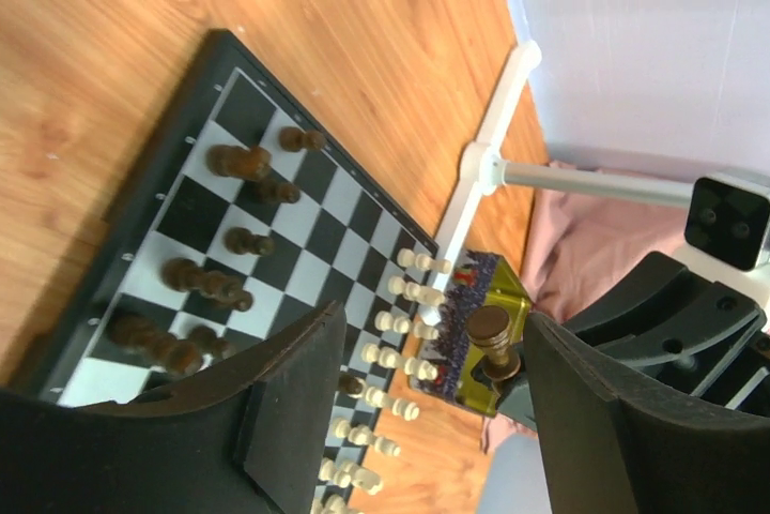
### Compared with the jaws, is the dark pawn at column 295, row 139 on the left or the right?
left

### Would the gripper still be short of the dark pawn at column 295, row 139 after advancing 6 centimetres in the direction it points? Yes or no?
yes

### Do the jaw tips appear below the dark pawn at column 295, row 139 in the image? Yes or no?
yes

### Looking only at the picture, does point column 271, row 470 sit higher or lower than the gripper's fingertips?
lower

